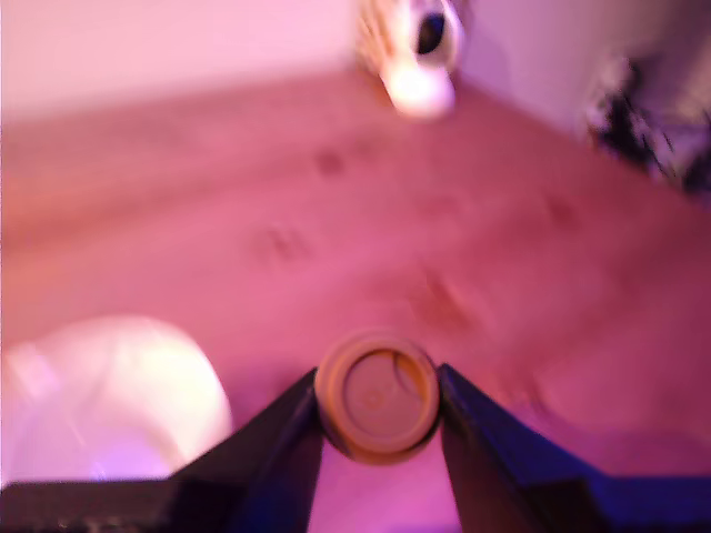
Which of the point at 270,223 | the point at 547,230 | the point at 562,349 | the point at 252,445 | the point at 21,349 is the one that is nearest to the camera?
the point at 252,445

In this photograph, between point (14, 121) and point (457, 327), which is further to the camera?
point (14, 121)

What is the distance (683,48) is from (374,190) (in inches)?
53.93

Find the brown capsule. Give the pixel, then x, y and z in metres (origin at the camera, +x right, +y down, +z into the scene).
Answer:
[378,395], at (0.004, 0.027, 0.110)

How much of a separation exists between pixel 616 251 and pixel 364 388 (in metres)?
0.40

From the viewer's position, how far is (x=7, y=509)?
0.185 feet

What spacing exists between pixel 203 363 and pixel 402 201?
29.5 centimetres

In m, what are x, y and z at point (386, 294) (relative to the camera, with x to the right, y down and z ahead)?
(0.020, 0.017, 0.372)

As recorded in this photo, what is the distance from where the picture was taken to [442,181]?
503 mm

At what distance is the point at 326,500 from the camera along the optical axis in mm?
256

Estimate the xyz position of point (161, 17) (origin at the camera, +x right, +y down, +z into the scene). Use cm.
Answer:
(-21.2, -27.3, 54.1)

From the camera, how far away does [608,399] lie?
321 millimetres

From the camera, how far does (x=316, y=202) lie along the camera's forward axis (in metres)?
0.45

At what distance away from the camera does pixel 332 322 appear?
0.35 metres

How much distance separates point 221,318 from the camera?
1.112 feet

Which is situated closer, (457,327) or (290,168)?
(457,327)

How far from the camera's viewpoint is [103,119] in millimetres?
526

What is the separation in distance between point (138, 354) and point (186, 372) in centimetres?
2.3
